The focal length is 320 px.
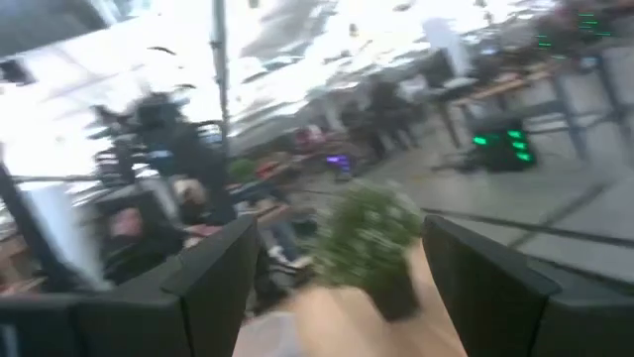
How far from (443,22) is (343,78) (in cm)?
109.9

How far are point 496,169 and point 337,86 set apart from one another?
70.35 inches

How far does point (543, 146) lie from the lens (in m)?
2.641

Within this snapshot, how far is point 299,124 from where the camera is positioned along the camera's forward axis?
362.7cm

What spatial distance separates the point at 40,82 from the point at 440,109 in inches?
149.76

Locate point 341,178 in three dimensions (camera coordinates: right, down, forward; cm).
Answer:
(29.1, -0.1, 364.6)

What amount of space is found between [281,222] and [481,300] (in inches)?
77.13

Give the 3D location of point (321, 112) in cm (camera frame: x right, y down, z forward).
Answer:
(6.6, -73.1, 359.0)

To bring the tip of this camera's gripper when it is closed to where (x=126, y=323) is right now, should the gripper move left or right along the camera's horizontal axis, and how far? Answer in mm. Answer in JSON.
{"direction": "left", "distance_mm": 34}

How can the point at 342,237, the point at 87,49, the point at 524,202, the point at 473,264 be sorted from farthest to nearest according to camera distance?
the point at 87,49 → the point at 524,202 → the point at 342,237 → the point at 473,264

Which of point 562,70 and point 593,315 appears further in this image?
point 562,70

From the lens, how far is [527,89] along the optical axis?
2722 mm

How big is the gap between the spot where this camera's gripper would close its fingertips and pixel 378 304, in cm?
41.4

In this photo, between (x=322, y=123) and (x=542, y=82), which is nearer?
(x=542, y=82)

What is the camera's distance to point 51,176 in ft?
9.861

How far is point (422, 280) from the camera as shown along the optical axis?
564 mm

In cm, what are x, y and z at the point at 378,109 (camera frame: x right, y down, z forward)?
(68.5, -74.0, 346.9)

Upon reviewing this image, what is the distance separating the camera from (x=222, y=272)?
7.1cm

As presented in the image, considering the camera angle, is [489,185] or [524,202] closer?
[524,202]

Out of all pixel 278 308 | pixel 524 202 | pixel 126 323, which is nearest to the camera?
pixel 126 323

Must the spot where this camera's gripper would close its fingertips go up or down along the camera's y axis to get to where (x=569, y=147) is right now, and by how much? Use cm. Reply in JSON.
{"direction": "up", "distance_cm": 26.6}

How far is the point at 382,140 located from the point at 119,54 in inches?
108.82

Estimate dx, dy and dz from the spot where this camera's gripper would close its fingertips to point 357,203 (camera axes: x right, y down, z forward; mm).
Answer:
(47, 17, 339)

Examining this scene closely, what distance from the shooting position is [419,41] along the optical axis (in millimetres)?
3244

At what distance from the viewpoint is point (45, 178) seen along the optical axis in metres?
2.993

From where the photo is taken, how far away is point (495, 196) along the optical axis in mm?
2644

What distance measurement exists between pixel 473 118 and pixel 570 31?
0.946m
